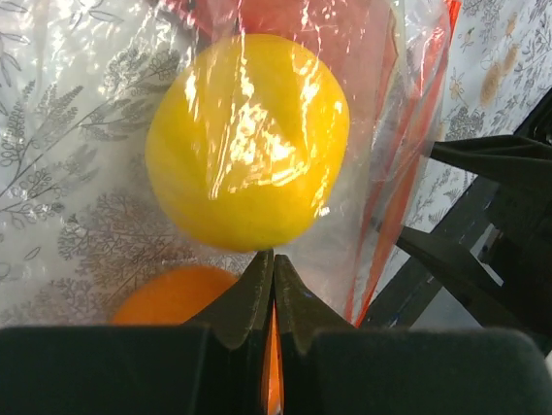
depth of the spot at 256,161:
126 mm
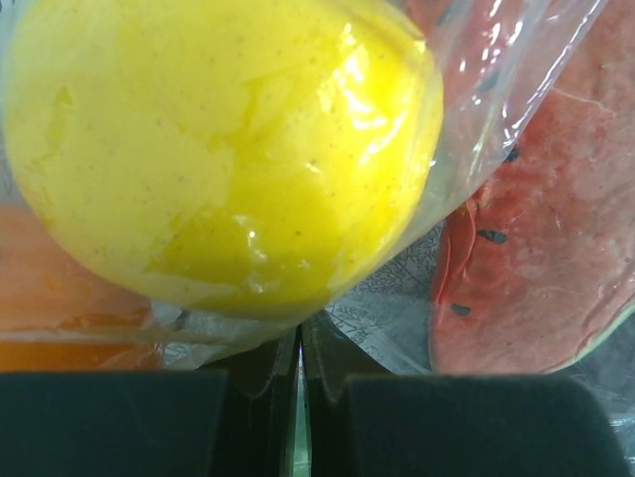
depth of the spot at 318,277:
102 mm
